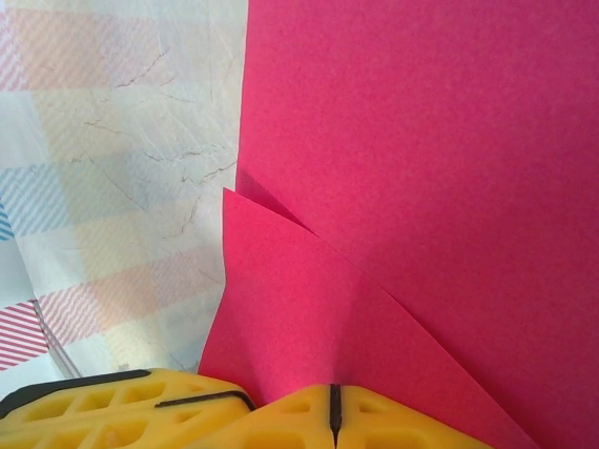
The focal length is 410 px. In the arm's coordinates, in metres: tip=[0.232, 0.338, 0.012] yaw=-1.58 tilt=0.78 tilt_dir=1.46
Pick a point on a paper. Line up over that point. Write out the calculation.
Paper: at (473, 189)
Where the gripper would land: (345, 403)
Gap right in the picture ≈ 0.026 m
Gap up in the picture ≈ 0.053 m
Picture right, in the arm's axes = (cos(yaw), sin(yaw)) = (cos(-1.58), sin(-1.58)) = (-0.009, -1.000)
Picture up, in the arm's axes = (-sin(yaw), cos(yaw)) = (1.000, -0.009)
Move = gap right * picture right + gap up * picture up = 0.026 * (-0.009, -1.000) + 0.053 * (1.000, -0.009) = (0.053, -0.026) m
Target = tip + move = (0.232, 0.338) + (0.053, -0.026) = (0.285, 0.312) m
Distance to move = sqrt(0.053^2 + (-0.026)^2) = 0.059 m
Lined up before the move (within 0.02 m)? 0.059 >= 0.02, so no
